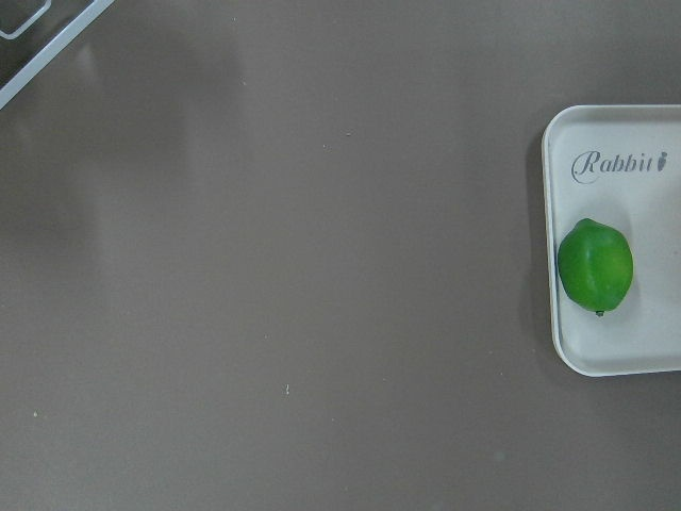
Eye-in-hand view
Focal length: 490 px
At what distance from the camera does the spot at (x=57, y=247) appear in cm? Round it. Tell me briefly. Its depth is about 37 cm.
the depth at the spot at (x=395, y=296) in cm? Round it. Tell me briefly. I'd say 40 cm.
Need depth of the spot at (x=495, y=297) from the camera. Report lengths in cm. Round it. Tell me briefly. The spot at (x=495, y=297) sits about 40 cm away.
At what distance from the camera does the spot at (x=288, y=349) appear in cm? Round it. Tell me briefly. 39 cm from the camera.
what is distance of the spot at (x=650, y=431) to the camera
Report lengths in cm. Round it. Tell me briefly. 41 cm, roughly.
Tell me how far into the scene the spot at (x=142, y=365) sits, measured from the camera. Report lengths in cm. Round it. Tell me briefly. Estimated at 38 cm.
